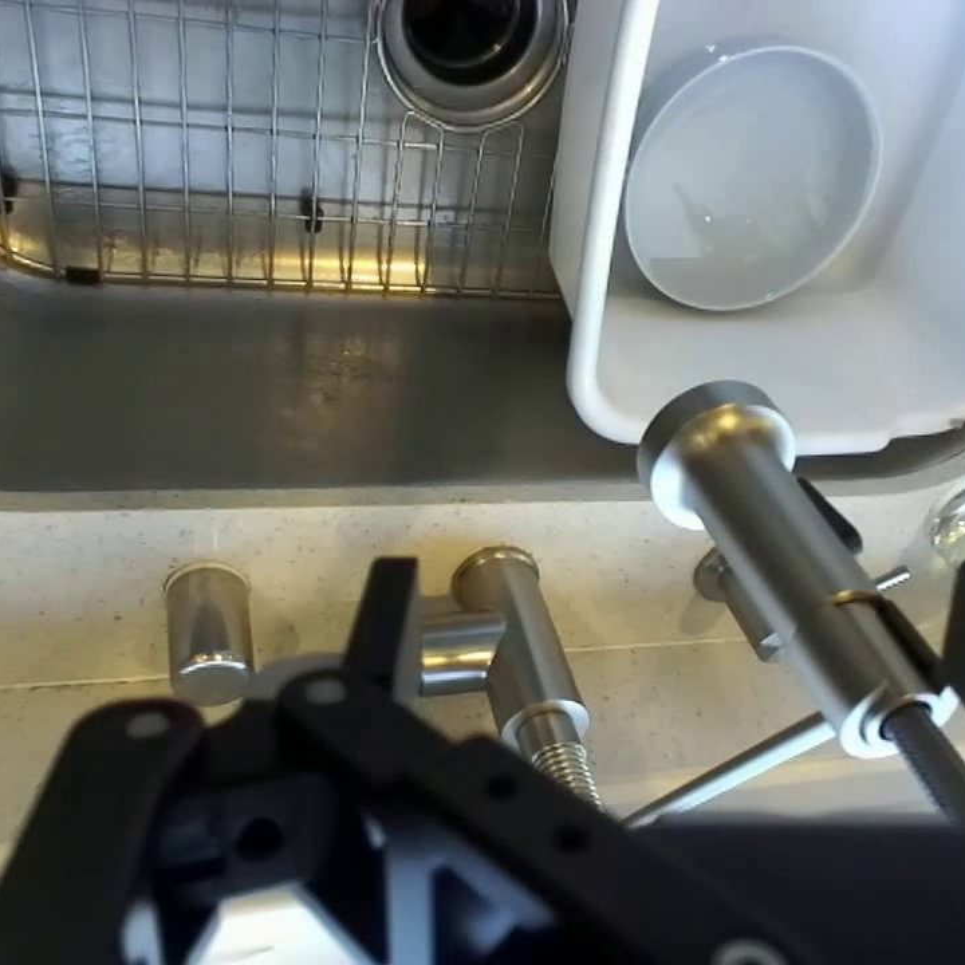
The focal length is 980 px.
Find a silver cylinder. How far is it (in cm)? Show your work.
Pixel: (205, 591)
Endpoints: (204, 563), (214, 706)
Apparent size = sqrt((214 - 204)**2 + (706 - 563)**2) = 143 px
Physical size ~ 7.7 cm
Distance = focal length * physical size / apparent size = 980 * 7.7 / 143 = 52.8 cm
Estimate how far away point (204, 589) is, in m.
0.52
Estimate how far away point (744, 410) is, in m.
0.32
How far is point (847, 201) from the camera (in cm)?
67.1
